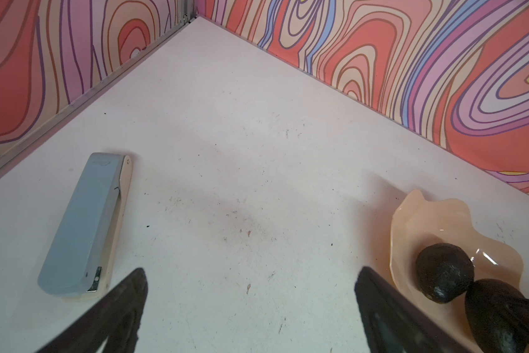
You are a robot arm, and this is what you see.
For a two-finger grasp, how wide is the dark pear-shaped avocado at [443, 264]?
Answer: ~8.0 centimeters
How far off is the dark pear-shaped avocado at [443, 264] from the glossy peach scalloped bowl at [426, 223]?
Answer: ~7.6 centimeters
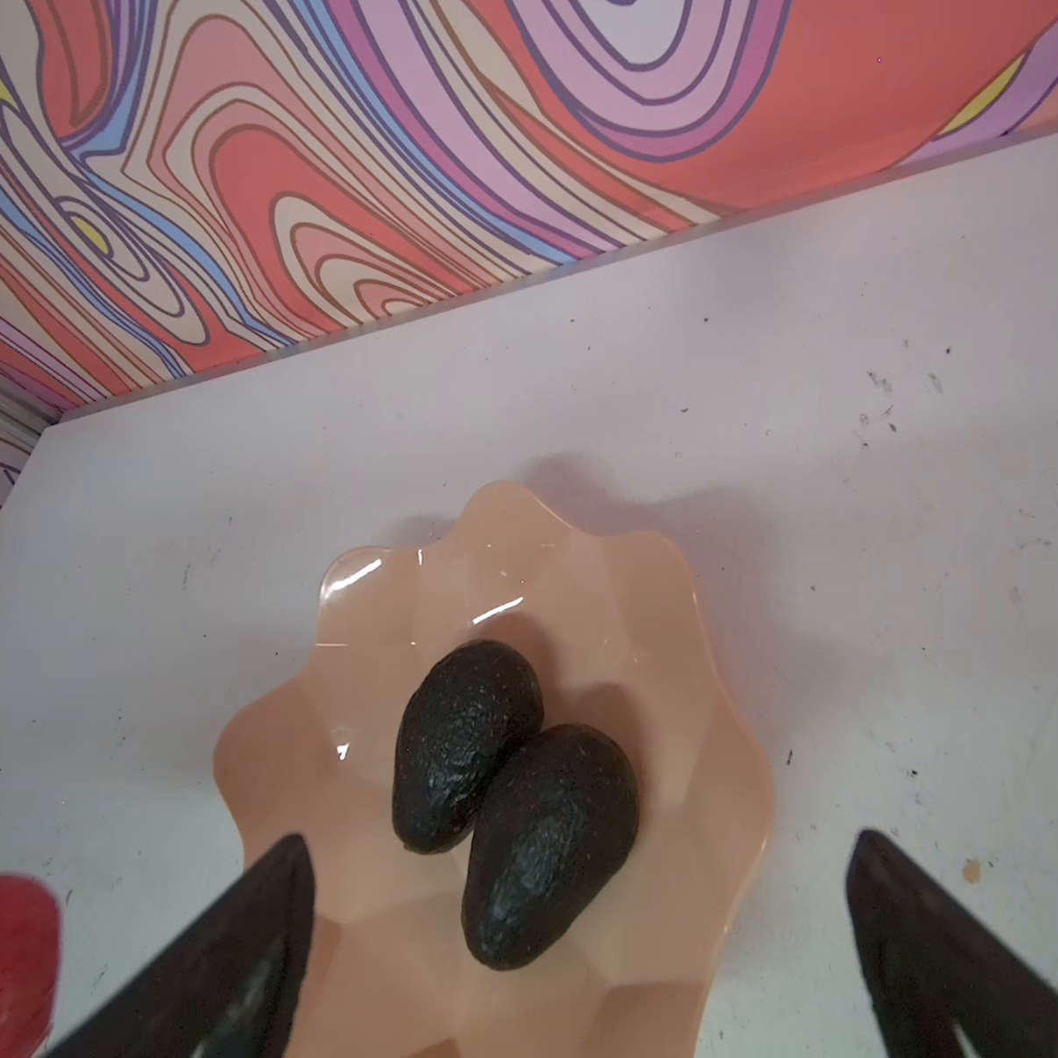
How far off is the fruit bowl at [584, 600] from the dark pear-shaped avocado at [561, 809]?
Answer: ~9.6 centimeters
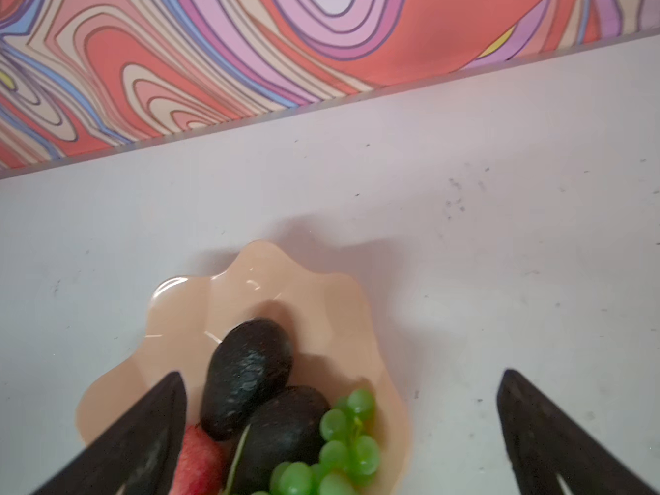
How far off is the fruit bowl at [318, 305] from the dark pear-shaped avocado at [252, 358]?
Answer: ~6.5 centimeters
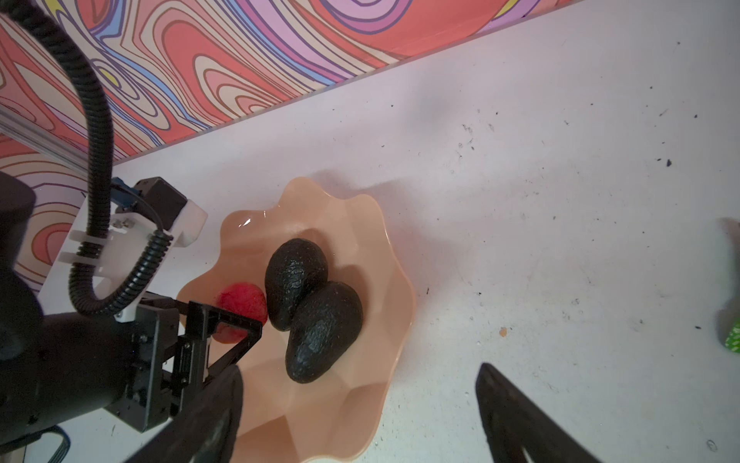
How far off is the dark pear-shaped avocado at [327, 322] from the fruit bowl at [320, 418]?
Answer: ~7.5 centimeters
